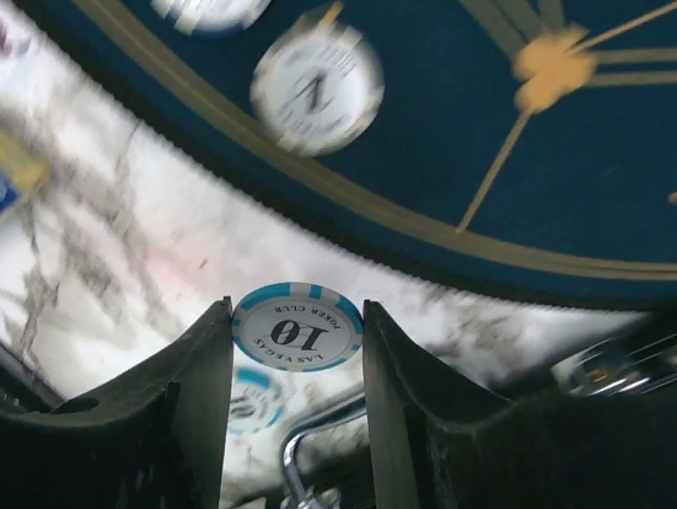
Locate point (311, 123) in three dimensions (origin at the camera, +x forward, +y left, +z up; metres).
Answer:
(0.160, 0.009, 0.044)

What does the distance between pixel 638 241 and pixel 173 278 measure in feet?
0.617

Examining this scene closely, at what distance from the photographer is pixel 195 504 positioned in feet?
0.278

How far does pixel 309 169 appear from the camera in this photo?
6.71 inches

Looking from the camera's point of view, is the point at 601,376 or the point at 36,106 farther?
the point at 601,376

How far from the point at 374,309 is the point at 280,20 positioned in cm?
9.1

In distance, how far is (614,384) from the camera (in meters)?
0.197

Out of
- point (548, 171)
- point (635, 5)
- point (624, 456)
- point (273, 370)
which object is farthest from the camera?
point (273, 370)

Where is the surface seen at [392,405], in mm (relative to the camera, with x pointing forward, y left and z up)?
(74, -8, -23)

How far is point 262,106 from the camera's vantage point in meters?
0.156

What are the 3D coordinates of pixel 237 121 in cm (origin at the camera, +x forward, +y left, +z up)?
(16.0, 3.4, 4.5)

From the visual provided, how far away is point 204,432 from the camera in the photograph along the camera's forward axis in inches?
3.57

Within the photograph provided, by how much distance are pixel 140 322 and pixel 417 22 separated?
16.4 centimetres

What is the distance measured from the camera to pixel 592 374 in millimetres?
205

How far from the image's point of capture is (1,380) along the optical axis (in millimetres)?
230

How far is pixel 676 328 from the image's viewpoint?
0.661ft

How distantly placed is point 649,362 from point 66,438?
0.707 feet

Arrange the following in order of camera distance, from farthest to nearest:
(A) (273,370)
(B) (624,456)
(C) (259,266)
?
1. (A) (273,370)
2. (C) (259,266)
3. (B) (624,456)

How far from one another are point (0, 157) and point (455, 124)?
152 mm

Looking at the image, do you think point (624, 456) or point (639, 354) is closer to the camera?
point (624, 456)

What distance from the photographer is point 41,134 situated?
0.538 feet

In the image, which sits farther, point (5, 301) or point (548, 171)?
point (5, 301)

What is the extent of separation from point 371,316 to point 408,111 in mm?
75
